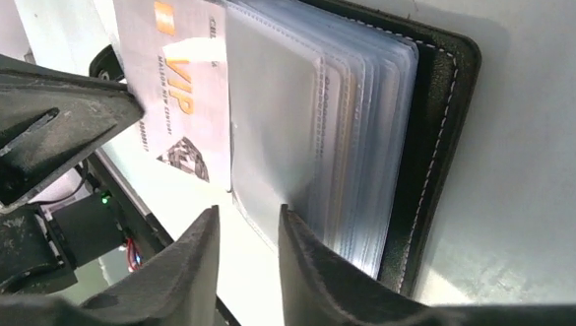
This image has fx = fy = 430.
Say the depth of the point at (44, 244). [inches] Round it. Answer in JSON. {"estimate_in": 14}
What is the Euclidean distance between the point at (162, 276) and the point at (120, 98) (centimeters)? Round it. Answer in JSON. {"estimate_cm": 12}
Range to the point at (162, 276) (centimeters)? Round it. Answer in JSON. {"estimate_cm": 8}
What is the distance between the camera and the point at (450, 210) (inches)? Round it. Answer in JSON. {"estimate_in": 5}
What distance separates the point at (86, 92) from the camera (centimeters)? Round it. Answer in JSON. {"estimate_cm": 18}
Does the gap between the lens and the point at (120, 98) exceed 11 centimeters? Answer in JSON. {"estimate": true}
